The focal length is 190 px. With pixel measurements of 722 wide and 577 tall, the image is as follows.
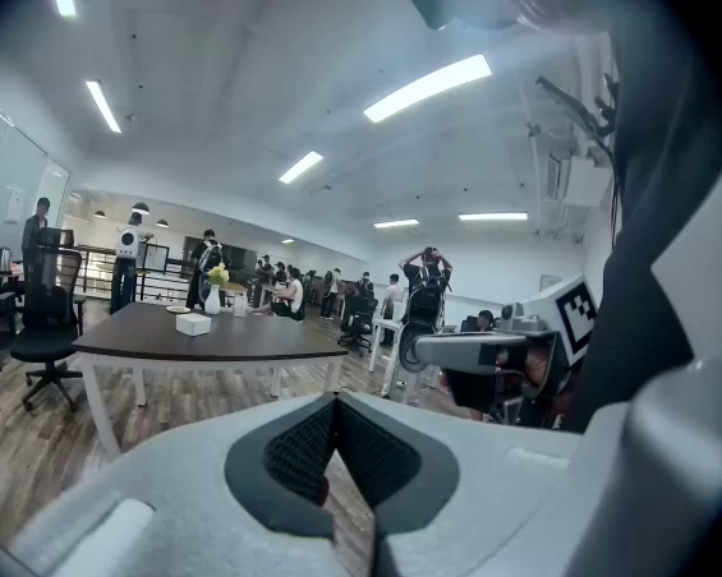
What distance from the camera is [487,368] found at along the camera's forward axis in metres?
0.152

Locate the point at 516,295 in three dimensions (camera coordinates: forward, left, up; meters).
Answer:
(3.758, -3.484, -0.114)

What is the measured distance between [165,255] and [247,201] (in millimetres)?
2123

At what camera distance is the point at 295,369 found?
83.75 inches

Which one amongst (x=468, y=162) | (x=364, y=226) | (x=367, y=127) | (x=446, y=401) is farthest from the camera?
(x=364, y=226)

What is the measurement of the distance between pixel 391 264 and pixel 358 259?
1060 mm

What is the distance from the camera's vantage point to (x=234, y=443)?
0.047m

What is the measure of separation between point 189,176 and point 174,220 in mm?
1456

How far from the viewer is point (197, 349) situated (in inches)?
21.71

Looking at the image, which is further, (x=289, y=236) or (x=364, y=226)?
(x=364, y=226)

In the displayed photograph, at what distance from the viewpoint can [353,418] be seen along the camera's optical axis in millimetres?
87

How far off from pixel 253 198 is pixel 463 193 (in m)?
4.500

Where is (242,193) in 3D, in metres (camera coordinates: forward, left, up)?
(3.538, 2.542, 2.144)

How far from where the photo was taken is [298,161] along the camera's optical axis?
2.532 m

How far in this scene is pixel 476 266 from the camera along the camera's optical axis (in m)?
4.318

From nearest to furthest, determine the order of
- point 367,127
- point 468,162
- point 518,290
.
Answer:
point 367,127, point 468,162, point 518,290

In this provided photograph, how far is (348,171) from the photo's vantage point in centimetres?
353.8

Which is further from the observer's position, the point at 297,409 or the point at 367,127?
the point at 367,127

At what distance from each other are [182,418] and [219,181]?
430.4cm

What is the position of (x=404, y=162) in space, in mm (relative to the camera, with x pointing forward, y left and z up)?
(3090, -801, 2215)

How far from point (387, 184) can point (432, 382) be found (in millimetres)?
3764

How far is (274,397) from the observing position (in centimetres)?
147.7

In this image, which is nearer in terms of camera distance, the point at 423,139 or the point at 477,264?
the point at 423,139
